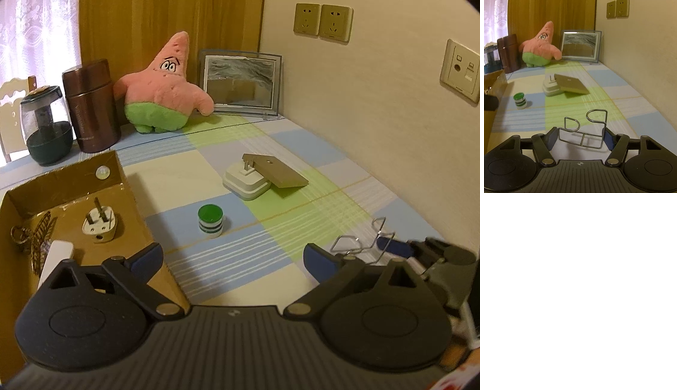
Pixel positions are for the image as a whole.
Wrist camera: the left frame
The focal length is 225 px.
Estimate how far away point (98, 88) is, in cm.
36.1
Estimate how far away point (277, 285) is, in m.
0.23
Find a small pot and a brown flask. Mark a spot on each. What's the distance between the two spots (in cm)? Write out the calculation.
Small pot: pixel (211, 221), depth ≈ 26.4 cm
Brown flask: pixel (91, 105), depth ≈ 36.8 cm
Offset in the image plane ≈ 33.9 cm
Depth offset = 36.8 − 26.4 = 10.4 cm
Distance = √(offset in the image plane² + depth offset²) = √(33.9² + 10.4²) = 35.5 cm
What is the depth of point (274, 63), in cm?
52.2
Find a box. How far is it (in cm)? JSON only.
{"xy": [60, 183], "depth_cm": 27.7}
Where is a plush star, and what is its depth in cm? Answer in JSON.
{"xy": [162, 93], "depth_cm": 41.3}
